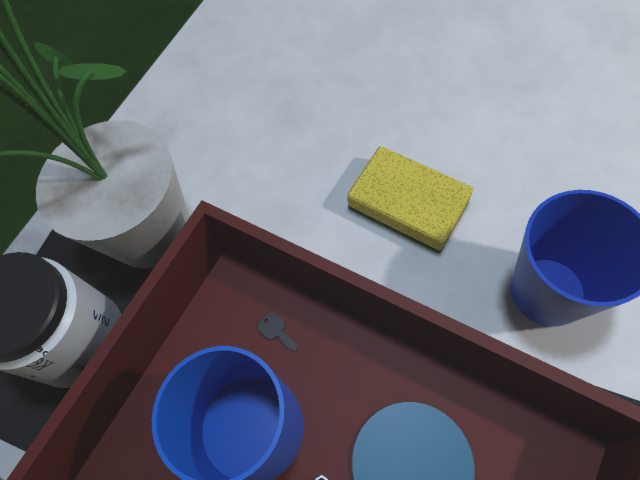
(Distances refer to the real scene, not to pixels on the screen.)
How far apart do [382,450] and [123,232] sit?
0.266m

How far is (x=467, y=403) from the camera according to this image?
1.406ft

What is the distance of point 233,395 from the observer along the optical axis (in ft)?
1.457

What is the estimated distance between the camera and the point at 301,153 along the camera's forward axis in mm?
549

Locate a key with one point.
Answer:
(275, 330)

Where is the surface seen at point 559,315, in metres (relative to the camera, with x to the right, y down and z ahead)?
(0.184, 0.058, 0.405)

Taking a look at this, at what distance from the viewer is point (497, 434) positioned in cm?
41.7

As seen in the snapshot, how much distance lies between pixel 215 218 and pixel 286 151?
14.5 centimetres

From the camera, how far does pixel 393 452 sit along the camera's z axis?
415 mm

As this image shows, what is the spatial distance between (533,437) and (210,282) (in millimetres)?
305

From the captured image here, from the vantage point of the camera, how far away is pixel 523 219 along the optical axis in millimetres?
495

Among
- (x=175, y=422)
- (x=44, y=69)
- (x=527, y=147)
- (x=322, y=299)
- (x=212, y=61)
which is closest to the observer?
(x=175, y=422)

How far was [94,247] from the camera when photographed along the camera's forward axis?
43.2 cm

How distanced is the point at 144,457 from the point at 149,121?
34.8 cm

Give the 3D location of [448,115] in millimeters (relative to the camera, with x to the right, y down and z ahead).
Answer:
(135, -131, 552)

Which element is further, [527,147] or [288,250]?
[527,147]

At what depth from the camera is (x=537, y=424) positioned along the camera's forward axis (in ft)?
1.369

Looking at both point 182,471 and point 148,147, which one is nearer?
point 182,471
